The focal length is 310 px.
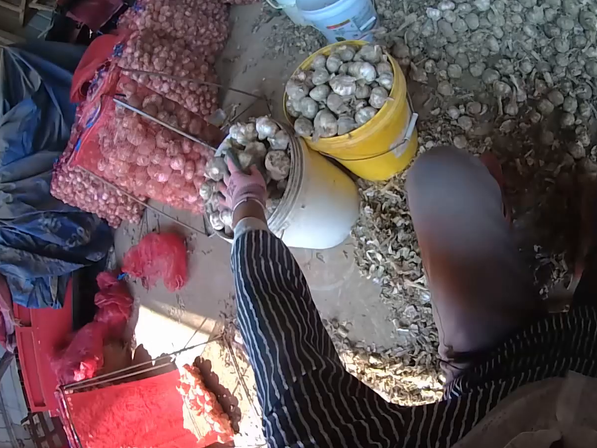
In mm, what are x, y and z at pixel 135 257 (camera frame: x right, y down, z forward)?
(-896, 178, 1481)

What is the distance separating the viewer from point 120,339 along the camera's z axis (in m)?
1.584

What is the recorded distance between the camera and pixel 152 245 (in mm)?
1433

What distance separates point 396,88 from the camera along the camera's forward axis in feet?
1.908

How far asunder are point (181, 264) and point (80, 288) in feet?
4.986

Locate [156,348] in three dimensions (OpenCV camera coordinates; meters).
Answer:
(-0.801, 0.676, 1.450)

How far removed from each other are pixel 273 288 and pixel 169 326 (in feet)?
4.159

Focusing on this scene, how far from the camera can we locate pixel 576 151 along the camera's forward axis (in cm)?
52.8

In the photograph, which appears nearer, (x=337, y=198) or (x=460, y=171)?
(x=460, y=171)

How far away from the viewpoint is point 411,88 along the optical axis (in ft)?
2.869

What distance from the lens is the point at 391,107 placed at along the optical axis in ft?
1.889

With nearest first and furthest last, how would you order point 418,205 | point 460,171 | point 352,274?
point 460,171 < point 418,205 < point 352,274

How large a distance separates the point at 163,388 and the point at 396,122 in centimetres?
127.9

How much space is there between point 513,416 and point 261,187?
1.743 ft

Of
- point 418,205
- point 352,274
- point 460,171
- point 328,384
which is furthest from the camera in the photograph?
point 352,274

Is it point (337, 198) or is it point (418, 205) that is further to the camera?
point (337, 198)

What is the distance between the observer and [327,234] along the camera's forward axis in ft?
2.811

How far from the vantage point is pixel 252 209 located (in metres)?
0.535

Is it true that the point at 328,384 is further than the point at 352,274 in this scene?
No

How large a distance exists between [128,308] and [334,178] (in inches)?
61.17

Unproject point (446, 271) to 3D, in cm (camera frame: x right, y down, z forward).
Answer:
(20.4, 6.7, 38.3)

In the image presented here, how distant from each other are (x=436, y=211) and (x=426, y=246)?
2.24 inches

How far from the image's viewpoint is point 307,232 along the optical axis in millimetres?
766
